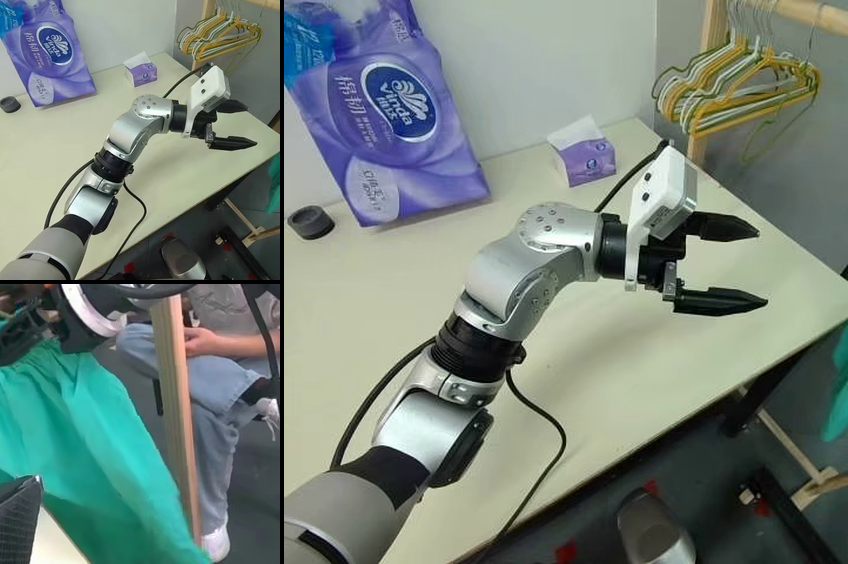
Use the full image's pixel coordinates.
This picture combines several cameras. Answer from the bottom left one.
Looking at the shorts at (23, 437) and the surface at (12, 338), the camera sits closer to the surface at (12, 338).
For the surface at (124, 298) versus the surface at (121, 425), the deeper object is the surface at (121, 425).
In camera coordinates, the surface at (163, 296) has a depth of 28.0 centimetres.
